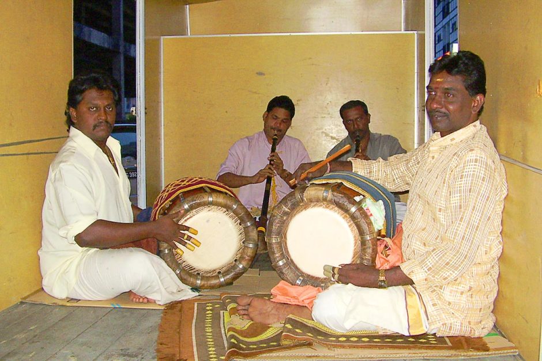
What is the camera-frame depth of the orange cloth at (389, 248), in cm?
294.1
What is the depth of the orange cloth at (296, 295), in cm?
302.7
